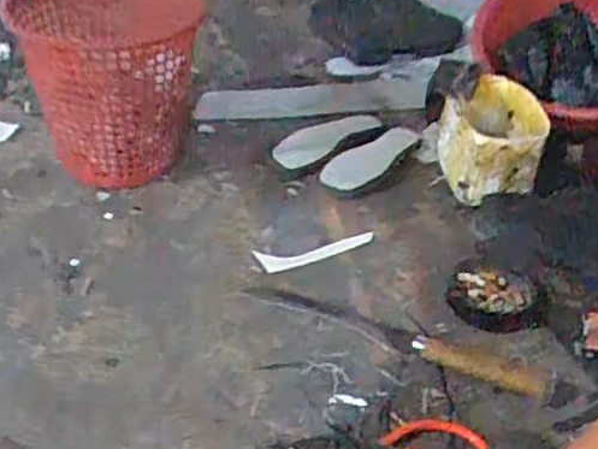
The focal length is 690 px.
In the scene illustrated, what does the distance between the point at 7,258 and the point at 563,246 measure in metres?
0.705

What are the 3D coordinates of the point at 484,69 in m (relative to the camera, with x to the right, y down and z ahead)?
(0.271, -0.228, 1.023)

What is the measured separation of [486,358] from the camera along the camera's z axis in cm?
75.4

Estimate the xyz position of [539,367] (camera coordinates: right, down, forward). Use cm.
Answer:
(25.3, 15.1, 73.8)

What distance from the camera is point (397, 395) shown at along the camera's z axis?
27.89 inches

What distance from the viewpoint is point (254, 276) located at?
0.836 metres

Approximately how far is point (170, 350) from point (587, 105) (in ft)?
2.198

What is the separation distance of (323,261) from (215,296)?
0.146 meters

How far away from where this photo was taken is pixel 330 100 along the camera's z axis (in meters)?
1.259

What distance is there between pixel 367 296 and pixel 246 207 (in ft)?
0.743

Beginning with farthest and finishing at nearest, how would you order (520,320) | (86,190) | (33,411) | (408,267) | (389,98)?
(389,98)
(86,190)
(408,267)
(520,320)
(33,411)

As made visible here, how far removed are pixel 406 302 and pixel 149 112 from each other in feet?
1.497

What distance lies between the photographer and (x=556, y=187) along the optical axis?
0.945 metres

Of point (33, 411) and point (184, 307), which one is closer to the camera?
point (33, 411)

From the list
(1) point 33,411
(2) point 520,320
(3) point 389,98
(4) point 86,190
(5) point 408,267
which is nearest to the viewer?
(1) point 33,411

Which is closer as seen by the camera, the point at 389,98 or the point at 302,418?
the point at 302,418

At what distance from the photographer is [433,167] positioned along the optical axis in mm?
1037

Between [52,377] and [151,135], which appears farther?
[151,135]

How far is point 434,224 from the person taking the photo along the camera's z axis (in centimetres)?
94.5

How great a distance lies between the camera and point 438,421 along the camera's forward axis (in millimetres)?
684

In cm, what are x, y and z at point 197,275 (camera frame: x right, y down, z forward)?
(-12.9, 6.4, 87.1)

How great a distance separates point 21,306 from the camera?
0.777 m

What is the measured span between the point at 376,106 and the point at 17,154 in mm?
585
